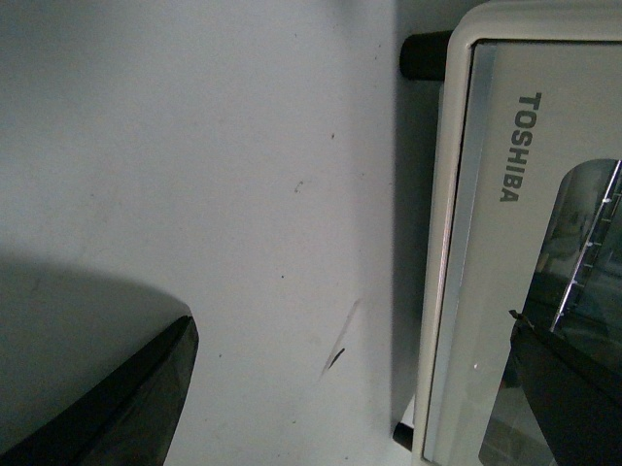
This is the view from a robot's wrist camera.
Could you tell me how far to the left or right the oven @ (x=481, y=321) is from the fingers? Right 6.6 cm
Identify whether the end effector should move up or down in the wrist image to point at the oven @ (x=481, y=321). Down
Tool tip moves 10 cm along its heading. Still short of the oven @ (x=481, y=321) afterwards? (Y/N) N
